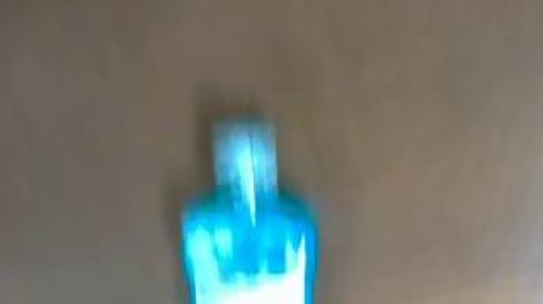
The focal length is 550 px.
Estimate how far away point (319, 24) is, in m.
0.29
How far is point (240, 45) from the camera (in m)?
0.30
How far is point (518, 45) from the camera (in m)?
0.28
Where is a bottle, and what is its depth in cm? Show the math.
Location: (247, 226)
Opposite edges: (191, 283), (312, 282)
Size in the image = sqrt((312 - 191)^2 + (283 - 282)^2) = 121 px
Physical size ≈ 7.1 cm
Distance = focal length * physical size / size in the image = 550 * 7.1 / 121 = 32.3 cm
